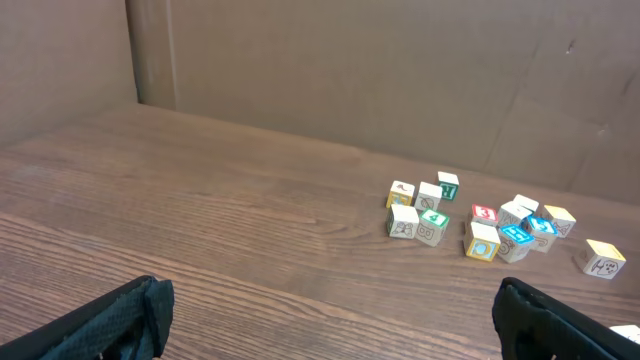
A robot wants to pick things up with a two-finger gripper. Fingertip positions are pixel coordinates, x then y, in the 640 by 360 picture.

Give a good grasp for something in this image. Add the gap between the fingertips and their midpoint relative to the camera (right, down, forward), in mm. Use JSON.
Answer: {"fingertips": [[381, 219], [447, 239]], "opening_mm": 83, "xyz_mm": [115, 61, 405]}

